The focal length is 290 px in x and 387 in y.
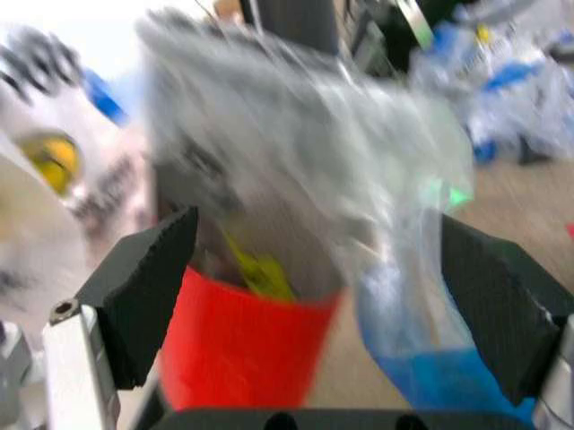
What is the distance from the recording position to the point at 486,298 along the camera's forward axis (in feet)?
0.30

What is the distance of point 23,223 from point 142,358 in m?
0.30

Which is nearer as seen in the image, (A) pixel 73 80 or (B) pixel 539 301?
(B) pixel 539 301

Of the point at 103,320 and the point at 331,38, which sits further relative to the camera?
the point at 331,38

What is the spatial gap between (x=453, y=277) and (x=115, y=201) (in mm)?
443

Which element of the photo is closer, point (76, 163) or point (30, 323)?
point (30, 323)

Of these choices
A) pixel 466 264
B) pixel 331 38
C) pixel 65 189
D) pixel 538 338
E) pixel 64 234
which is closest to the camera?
pixel 538 338

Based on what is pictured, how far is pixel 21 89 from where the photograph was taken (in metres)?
0.33

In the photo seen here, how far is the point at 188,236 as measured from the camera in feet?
0.39

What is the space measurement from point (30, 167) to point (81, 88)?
15.0 cm

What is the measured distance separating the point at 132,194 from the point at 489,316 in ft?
1.52

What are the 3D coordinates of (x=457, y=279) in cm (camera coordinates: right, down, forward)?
(6.3, 1.7, 10.6)

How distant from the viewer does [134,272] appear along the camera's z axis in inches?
3.25

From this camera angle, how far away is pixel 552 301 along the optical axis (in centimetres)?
7.5

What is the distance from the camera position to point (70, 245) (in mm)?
290

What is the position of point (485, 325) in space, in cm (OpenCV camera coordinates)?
(6.4, 2.6, 9.2)

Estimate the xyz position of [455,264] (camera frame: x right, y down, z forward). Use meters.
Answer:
(0.063, 0.013, 0.108)

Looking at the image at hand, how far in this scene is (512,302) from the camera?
0.267 feet

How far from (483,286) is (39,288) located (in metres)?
0.38

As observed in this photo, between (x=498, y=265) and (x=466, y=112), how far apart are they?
721 millimetres

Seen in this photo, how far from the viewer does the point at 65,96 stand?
367 mm

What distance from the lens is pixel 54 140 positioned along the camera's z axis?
0.36 meters

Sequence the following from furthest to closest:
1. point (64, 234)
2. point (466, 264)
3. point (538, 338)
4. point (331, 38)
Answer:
point (331, 38)
point (64, 234)
point (466, 264)
point (538, 338)
